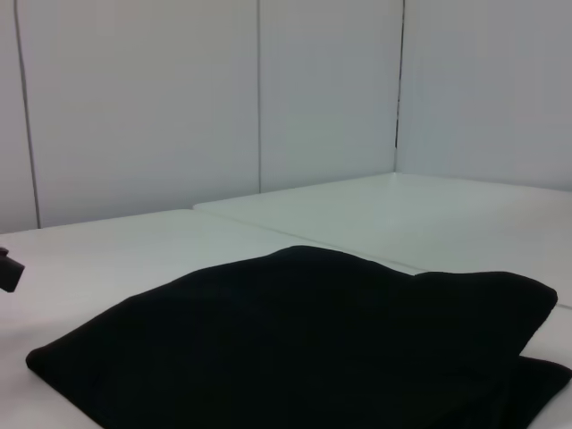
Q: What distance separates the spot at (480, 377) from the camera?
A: 0.347 m
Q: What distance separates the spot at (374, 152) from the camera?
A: 1.220 m
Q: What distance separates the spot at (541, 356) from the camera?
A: 0.379 m
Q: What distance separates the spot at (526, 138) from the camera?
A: 1.049 m
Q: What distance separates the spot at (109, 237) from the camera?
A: 0.700 m
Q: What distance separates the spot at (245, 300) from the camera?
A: 0.463 m
